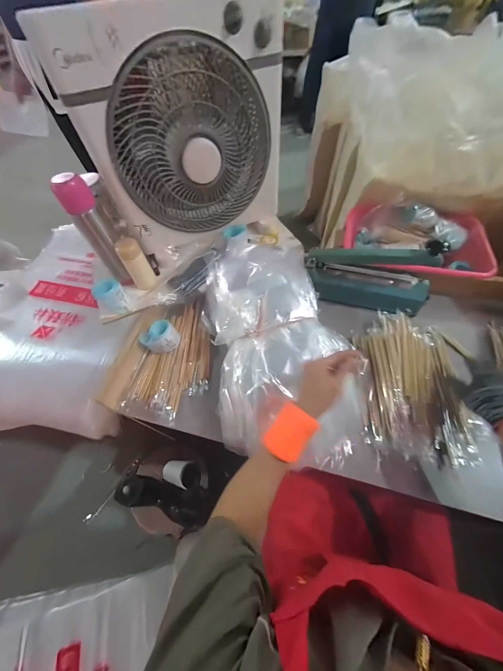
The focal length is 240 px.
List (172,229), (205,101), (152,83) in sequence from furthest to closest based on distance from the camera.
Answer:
(172,229)
(205,101)
(152,83)

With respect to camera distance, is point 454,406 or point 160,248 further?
point 160,248

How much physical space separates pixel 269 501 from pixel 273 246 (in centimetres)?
58.0

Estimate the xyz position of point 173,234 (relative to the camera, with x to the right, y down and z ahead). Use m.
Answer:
(-0.198, -0.257, 0.624)

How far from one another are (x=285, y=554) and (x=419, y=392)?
38.3 centimetres

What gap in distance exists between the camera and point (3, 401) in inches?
26.64

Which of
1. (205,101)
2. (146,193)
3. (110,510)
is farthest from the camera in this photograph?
(110,510)

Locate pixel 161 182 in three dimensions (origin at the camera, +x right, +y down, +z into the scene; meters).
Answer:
(-0.188, -0.322, 0.513)

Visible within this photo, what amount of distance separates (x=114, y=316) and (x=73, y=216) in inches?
8.64

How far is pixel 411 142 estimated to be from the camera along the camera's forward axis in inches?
22.81

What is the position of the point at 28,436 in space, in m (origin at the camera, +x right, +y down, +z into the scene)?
(-1.021, 0.459, 1.118)

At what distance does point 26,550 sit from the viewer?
0.810 meters

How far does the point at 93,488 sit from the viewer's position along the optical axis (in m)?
0.936

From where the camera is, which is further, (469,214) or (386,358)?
(469,214)

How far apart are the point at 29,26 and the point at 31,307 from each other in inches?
25.78

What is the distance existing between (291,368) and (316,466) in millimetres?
187

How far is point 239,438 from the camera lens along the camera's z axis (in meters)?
0.476

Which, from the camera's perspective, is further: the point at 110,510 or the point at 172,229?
the point at 110,510

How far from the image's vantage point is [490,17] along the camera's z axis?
0.725m

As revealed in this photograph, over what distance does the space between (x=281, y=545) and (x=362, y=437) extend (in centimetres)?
24.3

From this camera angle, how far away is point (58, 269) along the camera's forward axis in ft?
2.905

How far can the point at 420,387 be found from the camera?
0.479 meters

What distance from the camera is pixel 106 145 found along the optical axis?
450 millimetres
